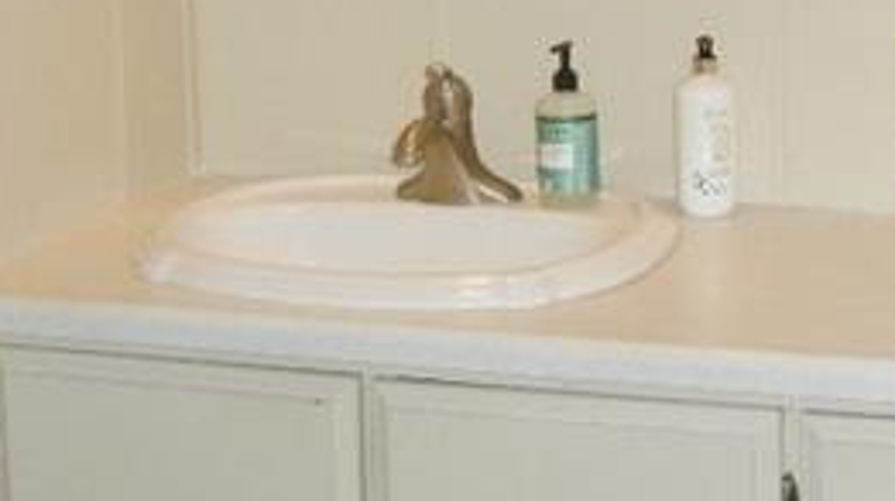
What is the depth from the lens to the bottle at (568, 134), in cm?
258.6
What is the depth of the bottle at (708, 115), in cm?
257.6
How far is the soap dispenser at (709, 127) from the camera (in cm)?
257.6
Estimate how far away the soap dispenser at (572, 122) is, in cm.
258.6
